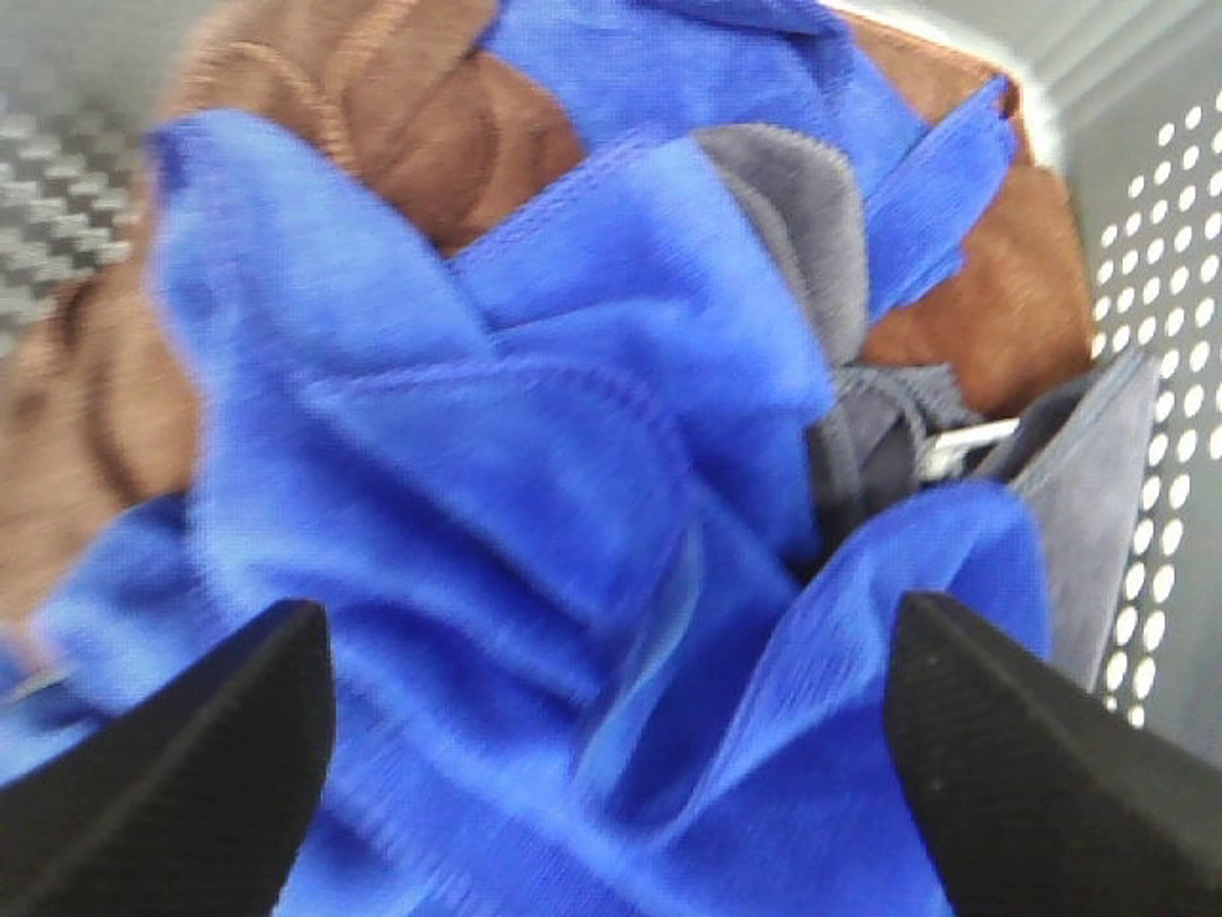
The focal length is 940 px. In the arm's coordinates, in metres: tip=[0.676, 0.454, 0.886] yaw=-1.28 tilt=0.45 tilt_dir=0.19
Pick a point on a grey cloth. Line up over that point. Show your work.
Grey cloth: at (812, 211)
Going straight down, the gripper lands at: (586, 613)
Gap right in the image ≈ 0.060 m
Gap up in the image ≈ 0.096 m
Image right, in the arm's axes = (cos(yaw), sin(yaw)) = (cos(-1.28), sin(-1.28)) = (0.287, -0.958)
Image up, in the arm's axes = (-sin(yaw), cos(yaw)) = (0.958, 0.287)
Move = gap right × image right + gap up × image up = 0.060 × (0.287, -0.958) + 0.096 × (0.958, 0.287) = (0.109, -0.030) m
New position = tip + move = (0.676, 0.454) + (0.109, -0.030) = (0.785, 0.424) m
Length of the move = √(0.109² + (-0.030)²) = 0.113 m
Lined up before the move (within 0.02 m)? 0.113 ≥ 0.02, so no
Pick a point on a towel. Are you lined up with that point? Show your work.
Towel: at (571, 480)
Going straight down, the gripper lands at: (586, 613)
Gap right in the image ≈ -0.003 m
Gap up in the image ≈ 0.024 m
Image right, in the arm's axes = (cos(yaw), sin(yaw)) = (cos(-1.28), sin(-1.28)) = (0.287, -0.958)
Image up, in the arm's axes = (-sin(yaw), cos(yaw)) = (0.958, 0.287)
Move = gap right × image right + gap up × image up = -0.003 × (0.287, -0.958) + 0.024 × (0.958, 0.287) = (0.022, 0.010) m
New position = tip + move = (0.676, 0.454) + (0.022, 0.010) = (0.698, 0.464) m
Length of the move = √(0.022² + 0.010²) = 0.024 m
Lined up (within 0.02 m)? 0.024 ≥ 0.02, so no
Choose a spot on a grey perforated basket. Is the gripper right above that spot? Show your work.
Grey perforated basket: at (1165, 289)
Going straight down, the gripper lands at: (586, 613)
Gap right in the image ≈ 0.140 m
Gap up in the image ≈ 0.073 m
Image right, in the arm's axes = (cos(yaw), sin(yaw)) = (cos(-1.28), sin(-1.28)) = (0.287, -0.958)
Image up, in the arm's axes = (-sin(yaw), cos(yaw)) = (0.958, 0.287)
Move = gap right × image right + gap up × image up = 0.140 × (0.287, -0.958) + 0.073 × (0.958, 0.287) = (0.110, -0.113) m
New position = tip + move = (0.676, 0.454) + (0.110, -0.113) = (0.786, 0.341) m
Length of the move = √(0.110² + (-0.113)²) = 0.158 m
Lined up (within 0.02 m)? 0.158 ≥ 0.02, so no
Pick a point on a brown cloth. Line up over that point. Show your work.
Brown cloth: at (384, 96)
Going straight down, the gripper lands at: (586, 613)
Gap right in the image ≈ -0.049 m
Gap up in the image ≈ 0.118 m
Image right, in the arm's axes = (cos(yaw), sin(yaw)) = (cos(-1.28), sin(-1.28)) = (0.287, -0.958)
Image up, in the arm's axes = (-sin(yaw), cos(yaw)) = (0.958, 0.287)
Move = gap right × image right + gap up × image up = -0.049 × (0.287, -0.958) + 0.118 × (0.958, 0.287) = (0.099, 0.081) m
New position = tip + move = (0.676, 0.454) + (0.099, 0.081) = (0.775, 0.535) m
Length of the move = √(0.099² + 0.081²) = 0.128 m
Lined up before the move (within 0.02 m)? 0.128 ≥ 0.02, so no
